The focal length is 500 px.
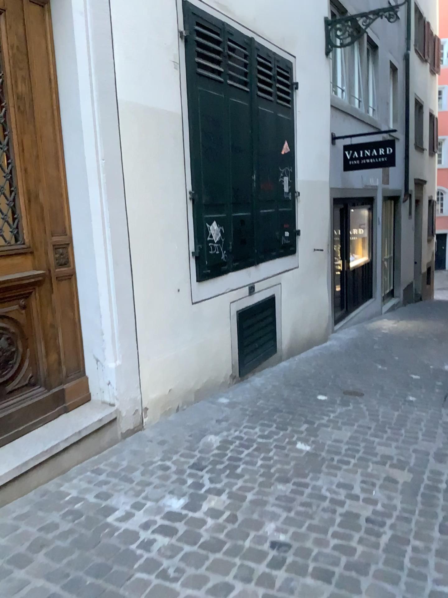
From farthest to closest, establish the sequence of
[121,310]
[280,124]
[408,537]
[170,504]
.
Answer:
1. [280,124]
2. [121,310]
3. [170,504]
4. [408,537]

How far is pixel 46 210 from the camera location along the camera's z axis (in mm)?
2826

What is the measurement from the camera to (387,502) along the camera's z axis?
8.25 feet

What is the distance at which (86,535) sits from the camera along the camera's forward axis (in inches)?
85.4

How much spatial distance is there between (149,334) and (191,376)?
667 mm

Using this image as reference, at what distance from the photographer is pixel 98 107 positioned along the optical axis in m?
2.86

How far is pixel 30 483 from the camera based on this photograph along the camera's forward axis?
251cm

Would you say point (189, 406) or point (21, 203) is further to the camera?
point (189, 406)

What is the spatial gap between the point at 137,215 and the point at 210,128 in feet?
3.64

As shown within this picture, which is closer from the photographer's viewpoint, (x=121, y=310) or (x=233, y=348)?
(x=121, y=310)

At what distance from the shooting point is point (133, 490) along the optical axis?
2.55m

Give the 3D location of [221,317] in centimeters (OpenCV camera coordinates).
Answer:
(-1, 21, 422)

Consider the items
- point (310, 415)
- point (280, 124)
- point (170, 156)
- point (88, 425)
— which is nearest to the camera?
point (88, 425)

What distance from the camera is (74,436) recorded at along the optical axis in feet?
9.00

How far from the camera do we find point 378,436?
3387mm

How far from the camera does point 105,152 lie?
9.60 ft

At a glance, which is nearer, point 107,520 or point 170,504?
point 107,520

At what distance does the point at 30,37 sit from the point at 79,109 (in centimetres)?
42

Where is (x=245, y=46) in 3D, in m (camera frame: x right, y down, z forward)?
(0.19, -2.09, 4.24)

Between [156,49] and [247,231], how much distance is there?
1.77m

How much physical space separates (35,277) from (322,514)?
1.93m

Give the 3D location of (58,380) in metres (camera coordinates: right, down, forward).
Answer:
(-0.98, 0.52, 2.96)

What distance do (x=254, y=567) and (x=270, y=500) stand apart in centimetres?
54
